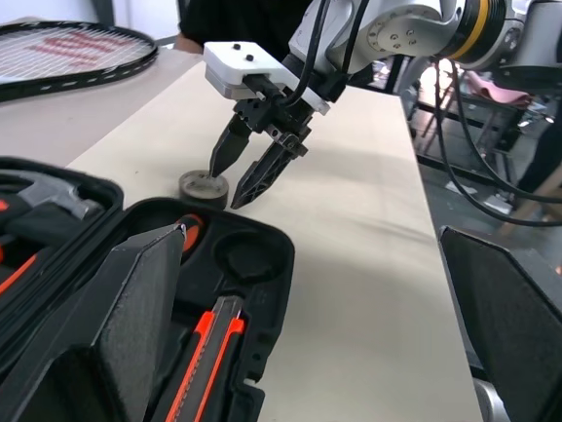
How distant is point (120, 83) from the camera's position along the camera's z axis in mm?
576

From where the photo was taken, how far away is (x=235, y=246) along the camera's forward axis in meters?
0.305

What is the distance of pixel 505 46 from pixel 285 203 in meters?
0.225

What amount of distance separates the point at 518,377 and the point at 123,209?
29.9cm

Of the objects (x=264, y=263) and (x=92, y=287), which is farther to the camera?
(x=264, y=263)

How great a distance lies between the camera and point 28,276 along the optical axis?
238mm

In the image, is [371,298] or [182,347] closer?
[182,347]

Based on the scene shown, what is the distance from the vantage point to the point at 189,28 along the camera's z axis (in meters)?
0.871

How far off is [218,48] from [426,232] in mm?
250

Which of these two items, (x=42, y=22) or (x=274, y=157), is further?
(x=42, y=22)

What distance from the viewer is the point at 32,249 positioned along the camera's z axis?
27.4 centimetres

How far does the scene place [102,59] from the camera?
62.4 cm

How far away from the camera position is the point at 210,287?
0.264 meters

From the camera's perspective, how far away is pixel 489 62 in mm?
316

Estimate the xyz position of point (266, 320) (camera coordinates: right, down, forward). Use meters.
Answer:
(-0.010, 0.070, 0.246)

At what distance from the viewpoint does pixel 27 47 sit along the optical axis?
62.1 centimetres

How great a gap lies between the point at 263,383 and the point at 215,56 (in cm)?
22.5

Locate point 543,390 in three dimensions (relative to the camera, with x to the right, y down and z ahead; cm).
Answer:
(4.5, 3.1, 6.5)

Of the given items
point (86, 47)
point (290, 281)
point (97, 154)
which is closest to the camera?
point (290, 281)

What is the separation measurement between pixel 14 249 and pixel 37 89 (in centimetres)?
32.6

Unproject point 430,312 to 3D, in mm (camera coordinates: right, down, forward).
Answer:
(114, 78, 292)

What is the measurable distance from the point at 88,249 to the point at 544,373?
26.6 centimetres

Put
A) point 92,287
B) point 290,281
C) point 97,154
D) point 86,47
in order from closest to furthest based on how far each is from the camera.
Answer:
point 92,287 → point 290,281 → point 97,154 → point 86,47
